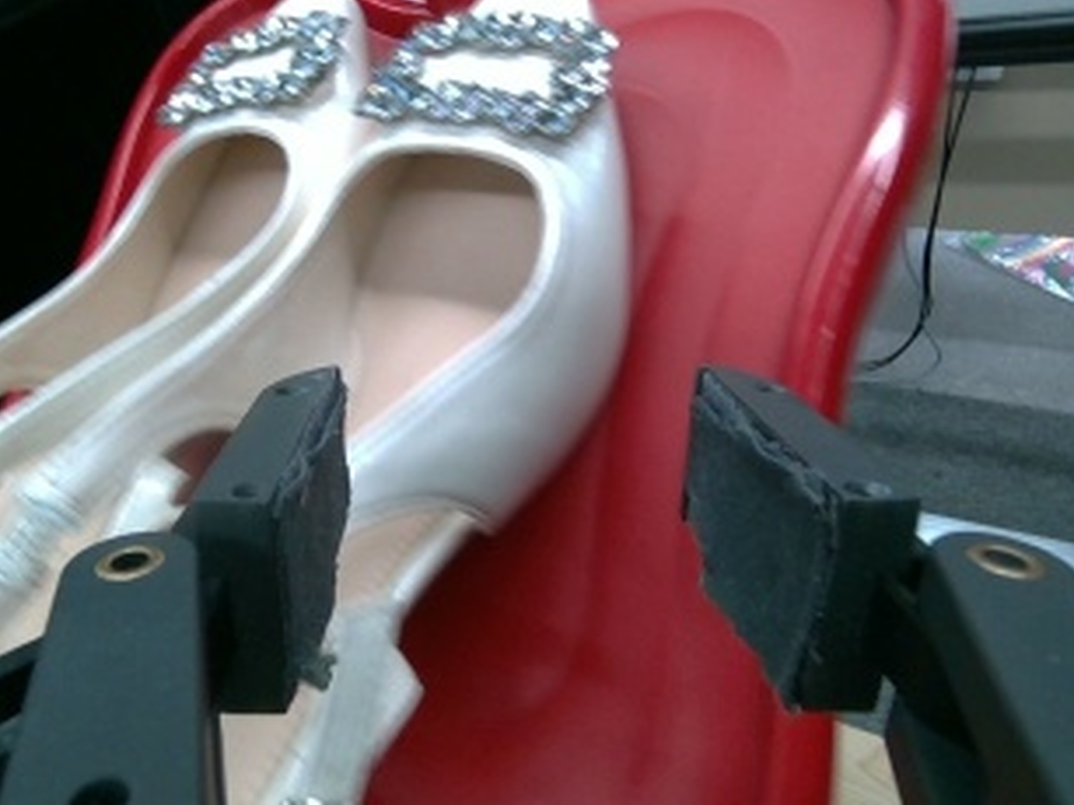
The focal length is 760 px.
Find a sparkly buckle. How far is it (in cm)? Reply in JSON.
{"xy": [575, 43], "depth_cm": 19.3}
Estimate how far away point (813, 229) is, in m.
0.18
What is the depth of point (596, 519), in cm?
18.1
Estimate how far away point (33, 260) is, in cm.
126.5
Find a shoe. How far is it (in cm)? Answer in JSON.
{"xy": [253, 113], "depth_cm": 21.7}
